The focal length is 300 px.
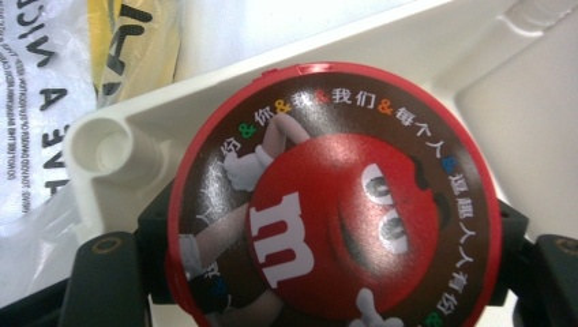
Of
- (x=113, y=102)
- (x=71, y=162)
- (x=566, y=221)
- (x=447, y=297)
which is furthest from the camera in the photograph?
(x=566, y=221)

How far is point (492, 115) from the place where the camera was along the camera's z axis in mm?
161

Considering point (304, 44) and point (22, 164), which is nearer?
point (304, 44)

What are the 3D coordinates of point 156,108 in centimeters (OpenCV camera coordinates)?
(-3.8, -1.6, 8.5)

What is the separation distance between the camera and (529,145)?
0.15 m

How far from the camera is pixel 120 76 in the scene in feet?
0.39

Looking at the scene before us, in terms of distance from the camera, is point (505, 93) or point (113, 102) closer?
point (113, 102)

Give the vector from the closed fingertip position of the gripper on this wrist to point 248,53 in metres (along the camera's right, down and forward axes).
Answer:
(-0.033, -0.072, 0.065)

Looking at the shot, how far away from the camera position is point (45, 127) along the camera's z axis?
159 mm

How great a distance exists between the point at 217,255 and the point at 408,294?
3.4 cm

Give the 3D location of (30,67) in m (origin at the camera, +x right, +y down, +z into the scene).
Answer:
(-0.144, -0.053, 0.164)

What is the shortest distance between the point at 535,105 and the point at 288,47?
0.421 ft

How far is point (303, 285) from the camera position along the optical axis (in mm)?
51

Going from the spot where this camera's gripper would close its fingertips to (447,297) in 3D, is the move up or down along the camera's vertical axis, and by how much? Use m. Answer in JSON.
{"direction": "down", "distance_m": 0.017}

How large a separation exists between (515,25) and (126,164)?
0.523ft

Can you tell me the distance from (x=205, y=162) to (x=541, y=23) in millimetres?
148

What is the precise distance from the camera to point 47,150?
15.7cm

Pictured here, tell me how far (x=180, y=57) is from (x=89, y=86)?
2.05 inches

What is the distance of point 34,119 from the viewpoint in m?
0.16

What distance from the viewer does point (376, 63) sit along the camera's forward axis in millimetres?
119

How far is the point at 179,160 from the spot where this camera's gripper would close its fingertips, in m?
0.05

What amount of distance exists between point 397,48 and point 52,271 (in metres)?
0.18

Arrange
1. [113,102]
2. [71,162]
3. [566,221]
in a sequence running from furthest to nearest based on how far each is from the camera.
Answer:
[566,221]
[113,102]
[71,162]

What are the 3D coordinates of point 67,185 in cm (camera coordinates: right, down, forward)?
(-11.5, 1.2, 15.3)

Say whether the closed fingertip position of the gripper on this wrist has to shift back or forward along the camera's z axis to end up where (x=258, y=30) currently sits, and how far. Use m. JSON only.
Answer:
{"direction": "forward", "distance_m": 0.068}

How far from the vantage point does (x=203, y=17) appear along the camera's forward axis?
0.587ft
